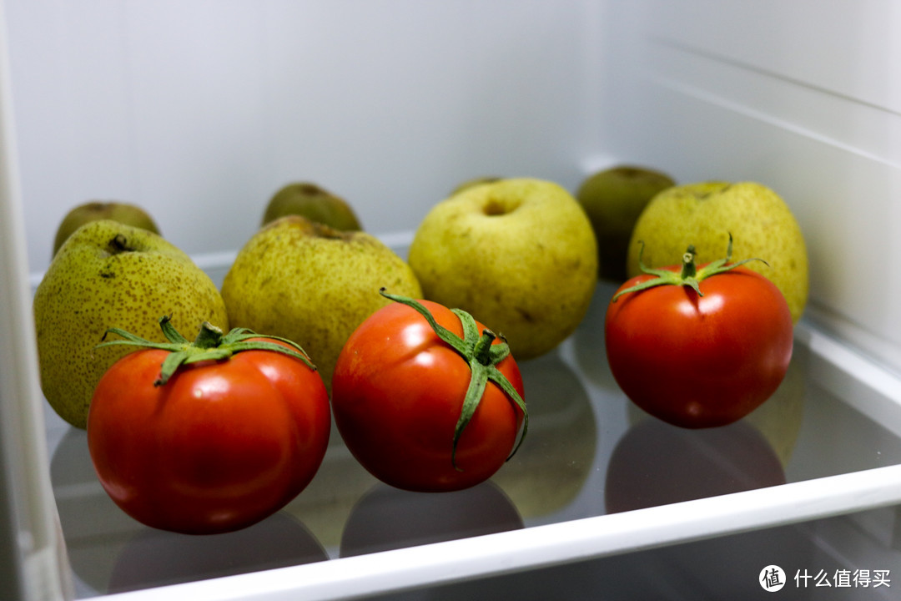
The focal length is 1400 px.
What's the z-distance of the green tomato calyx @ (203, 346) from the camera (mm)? 443 mm
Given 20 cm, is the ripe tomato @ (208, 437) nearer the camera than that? No
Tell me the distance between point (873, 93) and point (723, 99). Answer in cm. 11.6 cm
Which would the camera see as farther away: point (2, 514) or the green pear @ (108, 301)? The green pear @ (108, 301)
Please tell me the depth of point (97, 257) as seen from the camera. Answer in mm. 500 mm
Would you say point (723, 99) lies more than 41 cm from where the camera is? Yes
